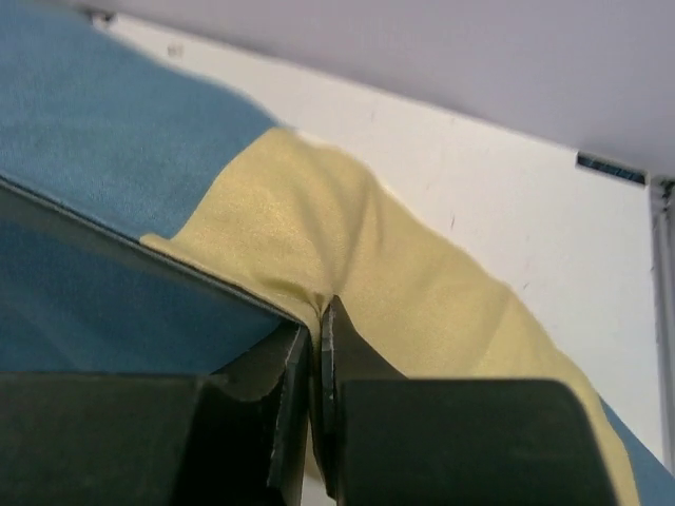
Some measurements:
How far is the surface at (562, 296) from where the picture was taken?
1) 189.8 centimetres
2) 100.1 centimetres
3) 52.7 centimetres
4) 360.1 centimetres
3

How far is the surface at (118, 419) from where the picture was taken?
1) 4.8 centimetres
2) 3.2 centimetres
2

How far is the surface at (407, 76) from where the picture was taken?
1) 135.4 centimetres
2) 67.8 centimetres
2

